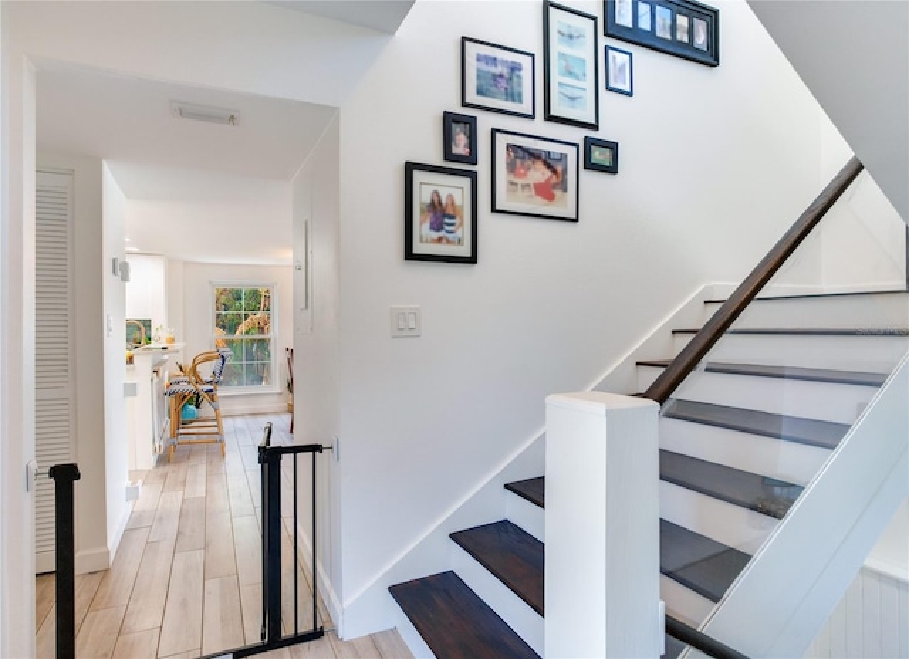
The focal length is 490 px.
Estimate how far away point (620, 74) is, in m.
2.504
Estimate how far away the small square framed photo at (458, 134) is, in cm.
211.9
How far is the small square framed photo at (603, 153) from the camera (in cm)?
244.5
